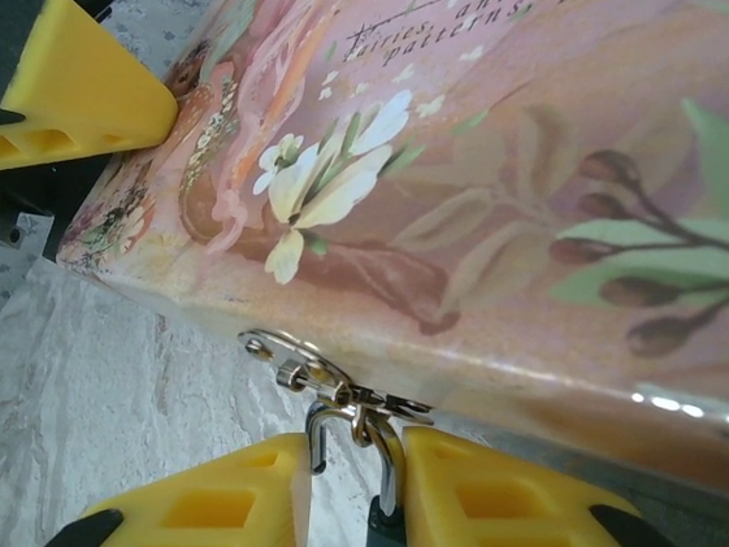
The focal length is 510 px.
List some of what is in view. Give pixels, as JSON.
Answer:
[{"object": "padlock", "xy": [382, 537]}, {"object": "metal clasp", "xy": [308, 363]}]

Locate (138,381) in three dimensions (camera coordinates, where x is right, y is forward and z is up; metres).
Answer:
(-0.120, 0.265, -0.057)

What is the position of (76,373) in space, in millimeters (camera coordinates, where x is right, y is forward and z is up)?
(-188, 325, -65)

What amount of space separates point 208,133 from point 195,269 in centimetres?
4.2

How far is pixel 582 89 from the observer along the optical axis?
0.05m

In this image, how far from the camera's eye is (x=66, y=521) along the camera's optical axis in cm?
24.5

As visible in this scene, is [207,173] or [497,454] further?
[207,173]

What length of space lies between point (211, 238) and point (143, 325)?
0.762 ft

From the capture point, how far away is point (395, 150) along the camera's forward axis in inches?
2.66

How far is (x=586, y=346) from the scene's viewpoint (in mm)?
41

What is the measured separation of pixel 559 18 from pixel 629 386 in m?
0.04

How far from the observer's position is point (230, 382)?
212 mm

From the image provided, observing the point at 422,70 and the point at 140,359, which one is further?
the point at 140,359

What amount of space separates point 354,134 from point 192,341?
19.9 centimetres

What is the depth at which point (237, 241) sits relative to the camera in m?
0.08

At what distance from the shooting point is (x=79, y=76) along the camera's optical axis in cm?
12.0

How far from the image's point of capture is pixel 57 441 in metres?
0.29

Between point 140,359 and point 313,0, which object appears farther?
point 140,359
